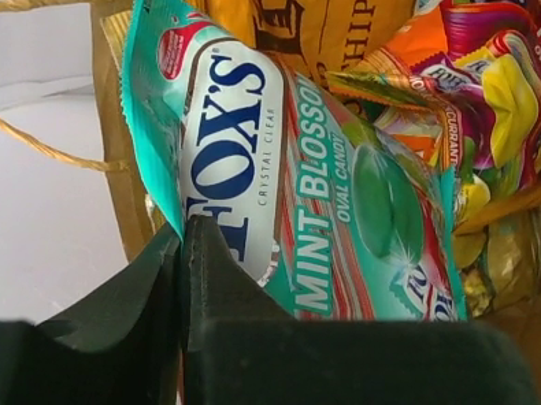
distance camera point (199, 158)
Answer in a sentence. The range from the camera to point (199, 158) is 140 mm.
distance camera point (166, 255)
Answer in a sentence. The range from the camera to point (166, 255) is 110 mm.
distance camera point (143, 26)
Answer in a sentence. The range from the camera to point (143, 26) is 146 mm.
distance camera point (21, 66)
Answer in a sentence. The range from the camera to point (21, 66) is 507 mm.
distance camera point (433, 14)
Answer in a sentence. The range from the camera to point (433, 14) is 260 mm.
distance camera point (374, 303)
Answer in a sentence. The range from the camera to point (374, 303) is 155 mm.
